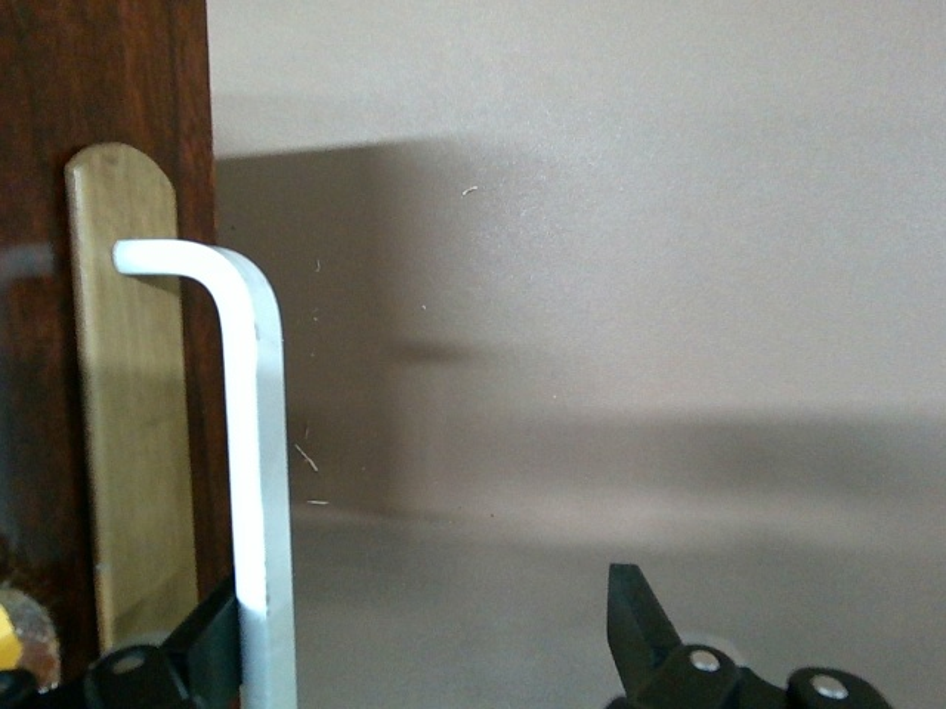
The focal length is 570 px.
1. How long is a straight line from the fingertips to the handle located at <253, 442> (millimeters)? Leave out the unit.
75
